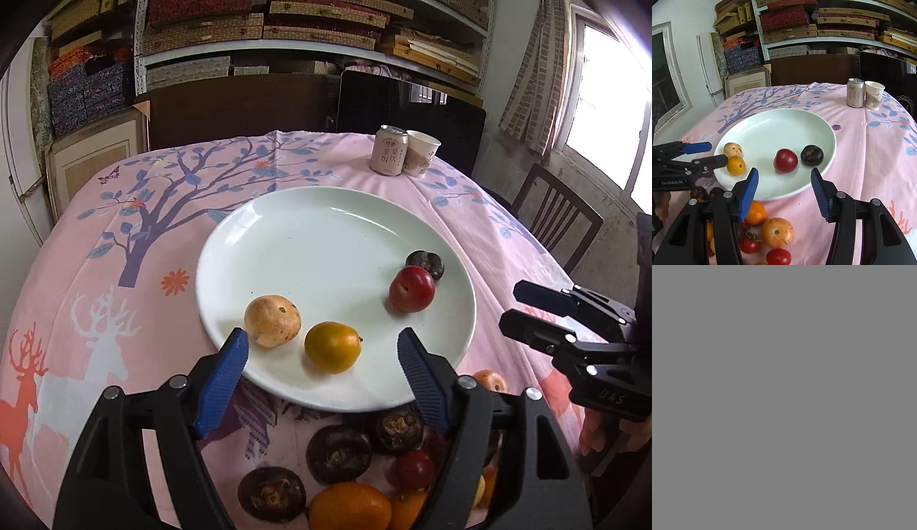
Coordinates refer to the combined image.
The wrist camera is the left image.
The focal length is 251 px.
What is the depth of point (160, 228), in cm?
27.2
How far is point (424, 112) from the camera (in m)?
1.039
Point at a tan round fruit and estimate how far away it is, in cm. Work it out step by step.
Position in the image: (272, 320)
Opposite edges: (243, 322), (301, 322)
Apparent size = 301 - 243 = 58 px
Physical size ≈ 4.0 cm
Depth = focal length · physical size / apparent size = 251 · 4.0 / 58 = 17.3 cm
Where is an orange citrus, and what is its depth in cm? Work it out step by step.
Position in the image: (333, 346)
Opposite edges: (304, 347), (362, 347)
Apparent size = 362 - 304 = 58 px
Physical size ≈ 3.8 cm
Depth = focal length · physical size / apparent size = 251 · 3.8 / 58 = 16.4 cm
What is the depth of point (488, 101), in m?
1.088
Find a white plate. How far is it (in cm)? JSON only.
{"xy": [326, 228], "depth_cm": 29.0}
